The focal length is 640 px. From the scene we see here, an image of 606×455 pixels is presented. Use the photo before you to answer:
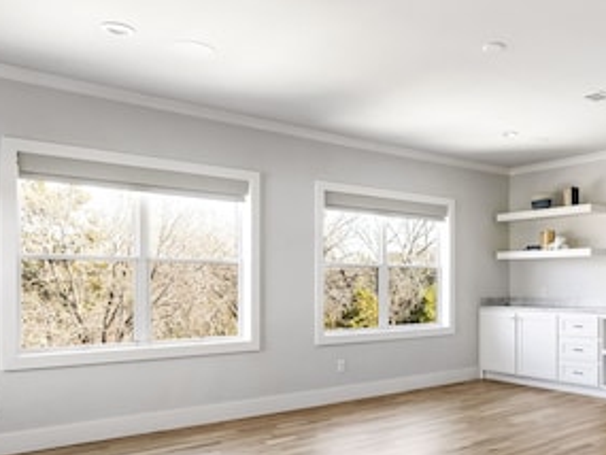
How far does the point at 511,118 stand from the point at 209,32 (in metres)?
2.69

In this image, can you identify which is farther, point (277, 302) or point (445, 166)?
point (445, 166)

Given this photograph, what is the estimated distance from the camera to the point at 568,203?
256 inches

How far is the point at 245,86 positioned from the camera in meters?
4.87

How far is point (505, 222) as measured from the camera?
293 inches

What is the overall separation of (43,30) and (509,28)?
8.66 ft

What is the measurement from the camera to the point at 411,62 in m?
4.15

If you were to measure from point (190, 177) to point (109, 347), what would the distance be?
4.78 ft

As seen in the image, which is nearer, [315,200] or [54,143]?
[54,143]

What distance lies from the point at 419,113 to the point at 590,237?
2.64 m

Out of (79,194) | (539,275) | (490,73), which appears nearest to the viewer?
(490,73)

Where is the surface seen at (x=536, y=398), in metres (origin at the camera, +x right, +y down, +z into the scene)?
(2.26, 1.65, 5.76)

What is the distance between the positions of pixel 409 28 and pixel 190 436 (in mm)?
3228

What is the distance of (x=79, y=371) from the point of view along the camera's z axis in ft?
15.8

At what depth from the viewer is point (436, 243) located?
7.02m

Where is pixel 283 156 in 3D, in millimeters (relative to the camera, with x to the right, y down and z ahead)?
(-128, -621, 5883)

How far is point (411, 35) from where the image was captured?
3.71 meters

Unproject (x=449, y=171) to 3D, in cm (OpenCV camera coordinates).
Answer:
(167, -63, 704)

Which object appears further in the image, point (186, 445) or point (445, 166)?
point (445, 166)

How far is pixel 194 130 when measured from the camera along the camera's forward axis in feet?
17.9

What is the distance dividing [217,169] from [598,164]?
156 inches

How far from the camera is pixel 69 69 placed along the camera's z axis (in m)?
4.72

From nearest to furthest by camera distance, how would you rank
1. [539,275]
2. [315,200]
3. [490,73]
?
[490,73] → [315,200] → [539,275]
